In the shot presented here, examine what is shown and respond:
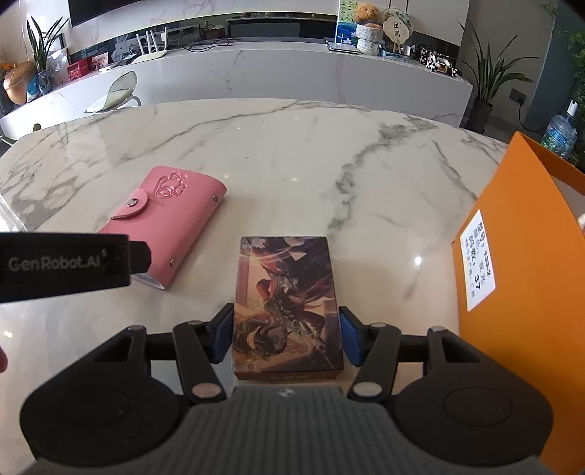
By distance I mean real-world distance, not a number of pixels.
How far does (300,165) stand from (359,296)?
145 millimetres

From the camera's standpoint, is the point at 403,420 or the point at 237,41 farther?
the point at 237,41

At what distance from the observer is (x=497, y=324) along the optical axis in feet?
0.37

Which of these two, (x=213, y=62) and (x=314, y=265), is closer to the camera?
(x=314, y=265)

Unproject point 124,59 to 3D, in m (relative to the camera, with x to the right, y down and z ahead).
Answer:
(-0.936, -1.069, 1.078)

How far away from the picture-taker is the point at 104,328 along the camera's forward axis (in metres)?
0.15

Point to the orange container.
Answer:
[529,255]

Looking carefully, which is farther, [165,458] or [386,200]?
[386,200]

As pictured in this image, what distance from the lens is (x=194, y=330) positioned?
0.09m

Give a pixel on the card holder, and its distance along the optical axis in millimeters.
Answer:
[168, 219], 185 millimeters

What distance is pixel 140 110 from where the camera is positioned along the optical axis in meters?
0.36

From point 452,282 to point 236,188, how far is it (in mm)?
196

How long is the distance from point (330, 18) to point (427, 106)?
713mm

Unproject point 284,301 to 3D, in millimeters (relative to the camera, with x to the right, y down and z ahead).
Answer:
(-2, 27, 131)

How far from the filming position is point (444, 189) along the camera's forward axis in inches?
9.90

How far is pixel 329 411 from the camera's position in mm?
49

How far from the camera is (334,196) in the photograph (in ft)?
0.77

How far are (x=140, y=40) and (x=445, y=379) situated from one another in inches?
71.59

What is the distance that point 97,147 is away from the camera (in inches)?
11.61

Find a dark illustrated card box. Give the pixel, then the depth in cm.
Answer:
(287, 292), 13.5 cm
